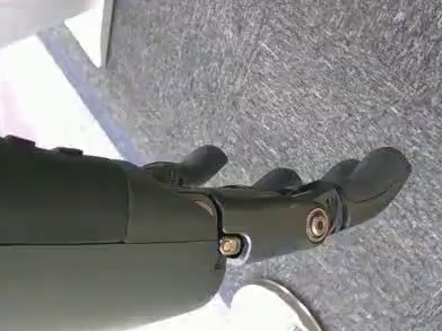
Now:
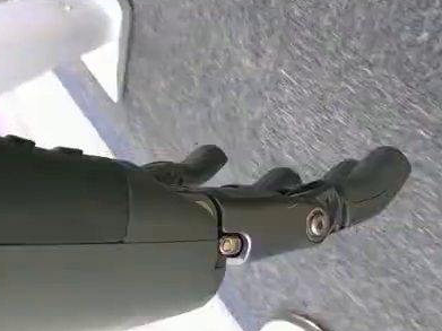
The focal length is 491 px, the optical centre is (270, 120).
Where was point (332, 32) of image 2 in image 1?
[313, 8]
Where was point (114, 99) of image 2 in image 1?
[98, 65]
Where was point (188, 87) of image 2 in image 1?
[171, 56]
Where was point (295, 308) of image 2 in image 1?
[268, 273]
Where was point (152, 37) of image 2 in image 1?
[136, 4]
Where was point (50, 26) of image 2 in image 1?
out of view
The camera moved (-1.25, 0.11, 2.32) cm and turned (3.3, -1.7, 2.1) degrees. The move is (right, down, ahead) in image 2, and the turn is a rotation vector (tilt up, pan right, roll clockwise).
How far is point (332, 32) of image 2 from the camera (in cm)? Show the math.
Match in image 1: (313, 8)
Lens distortion: small
Corrected for the turn = (313, 8) rotated by (-3.3, 1.7, -2.1) degrees = (324, 35)
Disparity in x = 324 - 332 = -8 px, too small to triangulate
Estimated depth ≈ 79.2 cm
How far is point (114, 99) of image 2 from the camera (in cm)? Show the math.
Match in image 1: (98, 65)
Lens distortion: small
Corrected for the turn = (98, 65) rotated by (-3.3, 1.7, -2.1) degrees = (114, 100)
Disparity in y = 100 - 99 = 1 px, too small to triangulate
Estimated depth ≈ 143.0 cm
